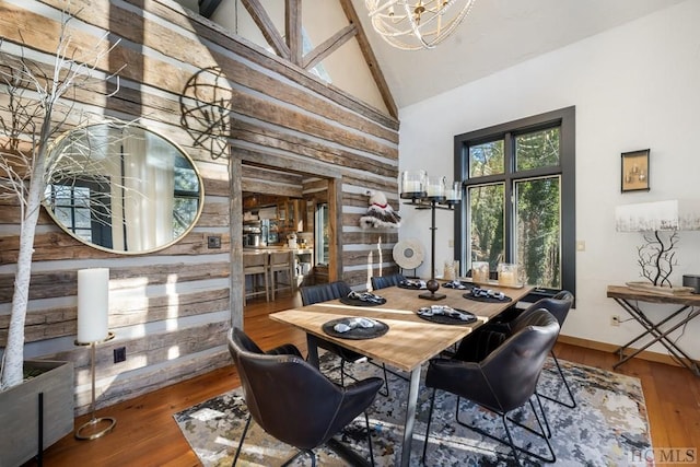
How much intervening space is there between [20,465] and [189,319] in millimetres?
1239

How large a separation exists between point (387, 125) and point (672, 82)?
3321 mm

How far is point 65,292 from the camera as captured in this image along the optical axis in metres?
2.04

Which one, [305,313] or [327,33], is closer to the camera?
[305,313]

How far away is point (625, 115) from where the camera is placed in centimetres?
308

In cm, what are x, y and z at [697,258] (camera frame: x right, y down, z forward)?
(333, 24, 273)

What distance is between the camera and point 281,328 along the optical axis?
13.0ft

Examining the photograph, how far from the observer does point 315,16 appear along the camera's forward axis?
431 centimetres

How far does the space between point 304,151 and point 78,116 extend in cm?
207

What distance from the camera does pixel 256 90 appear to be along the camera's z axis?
3.11 metres

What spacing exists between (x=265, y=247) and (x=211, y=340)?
453 cm

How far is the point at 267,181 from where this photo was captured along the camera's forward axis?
6.62 metres

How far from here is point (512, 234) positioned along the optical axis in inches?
154

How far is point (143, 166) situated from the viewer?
7.77 feet

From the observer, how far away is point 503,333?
2.16 metres

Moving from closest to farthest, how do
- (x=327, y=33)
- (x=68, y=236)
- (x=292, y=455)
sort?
(x=292, y=455), (x=68, y=236), (x=327, y=33)

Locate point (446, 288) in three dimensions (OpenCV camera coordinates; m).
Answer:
(0.93, 0.53, 2.73)

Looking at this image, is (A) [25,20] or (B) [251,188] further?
(B) [251,188]

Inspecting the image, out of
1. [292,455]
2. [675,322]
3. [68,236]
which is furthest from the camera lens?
[675,322]

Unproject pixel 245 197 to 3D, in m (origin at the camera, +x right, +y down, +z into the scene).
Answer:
(-3.15, -1.09, 8.57)

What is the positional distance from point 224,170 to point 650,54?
452cm

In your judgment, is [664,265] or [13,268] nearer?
[13,268]

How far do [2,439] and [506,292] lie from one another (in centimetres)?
335
